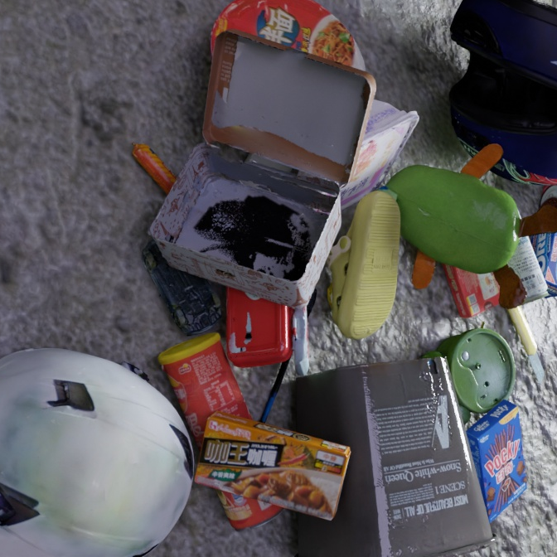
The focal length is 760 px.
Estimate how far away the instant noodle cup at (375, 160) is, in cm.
94.3
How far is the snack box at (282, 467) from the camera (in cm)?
80.0
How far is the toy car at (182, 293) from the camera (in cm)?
86.9
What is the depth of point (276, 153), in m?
0.759
